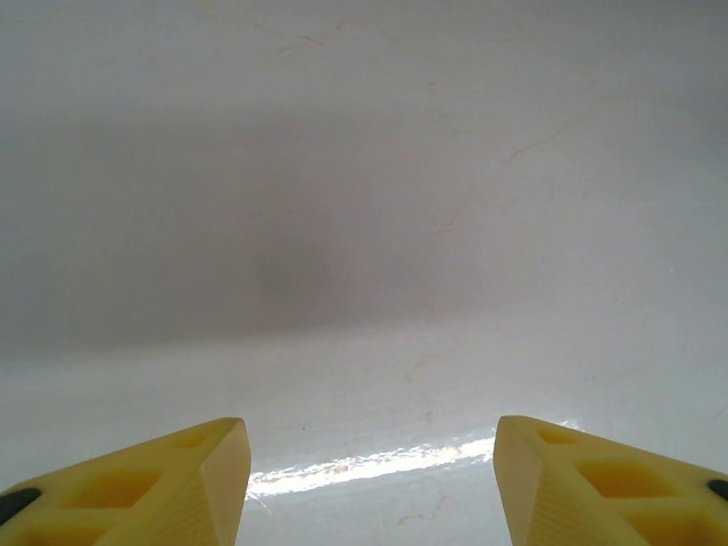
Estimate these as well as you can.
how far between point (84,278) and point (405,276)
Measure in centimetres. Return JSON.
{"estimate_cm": 11.9}

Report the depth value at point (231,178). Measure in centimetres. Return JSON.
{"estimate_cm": 16.9}

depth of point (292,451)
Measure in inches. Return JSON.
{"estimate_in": 6.8}

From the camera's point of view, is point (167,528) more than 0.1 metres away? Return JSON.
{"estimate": false}

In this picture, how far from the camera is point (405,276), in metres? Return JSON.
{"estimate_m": 0.179}

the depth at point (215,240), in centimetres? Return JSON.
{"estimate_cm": 16.8}

